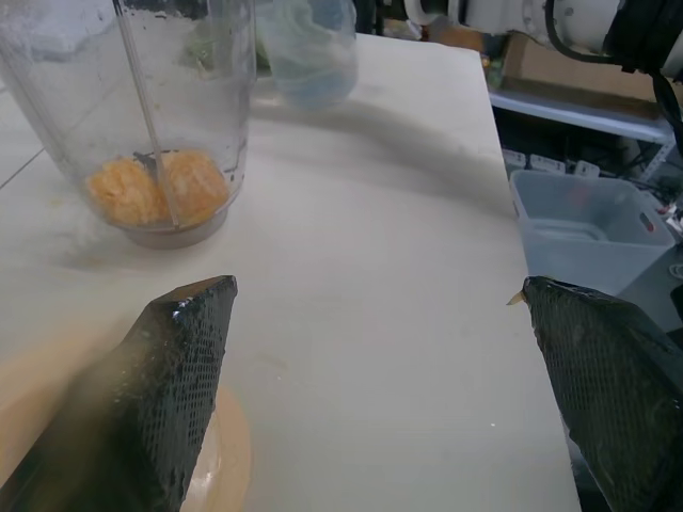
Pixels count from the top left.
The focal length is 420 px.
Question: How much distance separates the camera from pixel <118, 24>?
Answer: around 15.9cm

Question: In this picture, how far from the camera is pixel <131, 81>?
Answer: around 17.8cm

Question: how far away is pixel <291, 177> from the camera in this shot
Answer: around 34.8cm

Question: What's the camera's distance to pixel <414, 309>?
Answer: around 26.7cm

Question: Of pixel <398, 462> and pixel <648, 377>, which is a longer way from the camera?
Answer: pixel <398, 462>

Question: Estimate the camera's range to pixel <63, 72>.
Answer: around 17.2cm

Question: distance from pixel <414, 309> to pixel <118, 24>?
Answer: around 21.1cm

